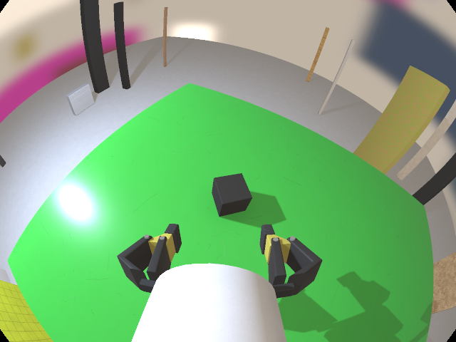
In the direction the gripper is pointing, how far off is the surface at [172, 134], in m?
0.258 metres
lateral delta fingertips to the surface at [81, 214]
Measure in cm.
26.5 centimetres to the left
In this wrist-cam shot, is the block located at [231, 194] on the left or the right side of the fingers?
right
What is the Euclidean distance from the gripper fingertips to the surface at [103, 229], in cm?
21.8 centimetres
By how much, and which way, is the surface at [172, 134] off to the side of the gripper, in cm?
12.7 centimetres to the left
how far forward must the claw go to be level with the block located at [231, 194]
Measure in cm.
10.2 centimetres
